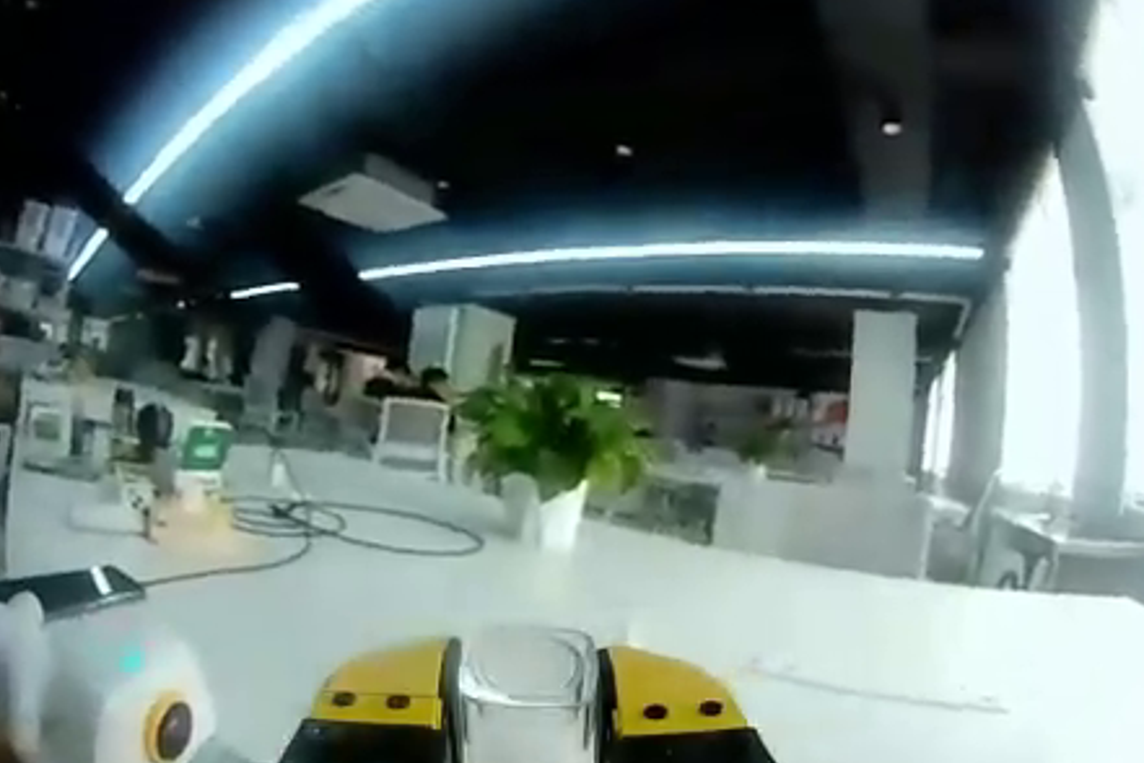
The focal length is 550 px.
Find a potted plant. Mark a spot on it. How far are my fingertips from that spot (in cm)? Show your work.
Where the fingertips would meet: pixel (587, 608), depth ≈ 12.8 cm
Potted plant: pixel (551, 442), depth ≈ 90.4 cm
Forward = object depth − fingertip depth = 90.4 − 12.8 = 77.6 cm
Right of the fingertips ≈ 0.5 cm
Down from the fingertips ≈ 4.1 cm
Total distance = √(forward² + right² + down²) = √(77.6² + 0.5² + 4.1²) = 77.7 cm
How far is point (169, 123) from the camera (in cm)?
282.3
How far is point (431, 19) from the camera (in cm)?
214.6
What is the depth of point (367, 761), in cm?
6.0
